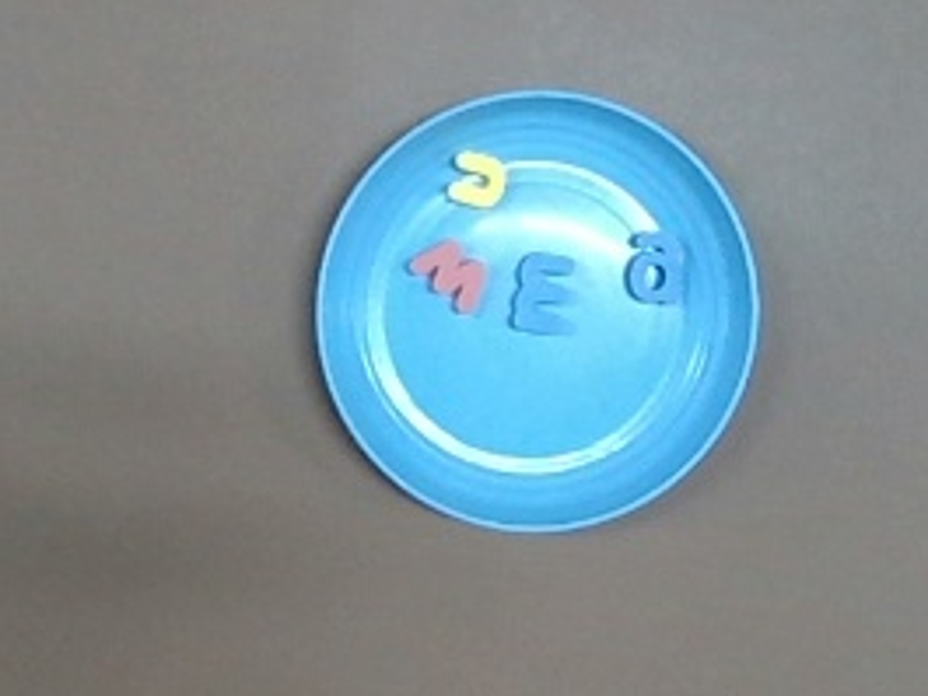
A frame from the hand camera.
- How much is the width of the blue plate at (537, 288)? [millimetres] Just the number.
= 197
- How far is the blue plate at (537, 288) from me, looking through this camera? [millimetres] Just the number.
= 620
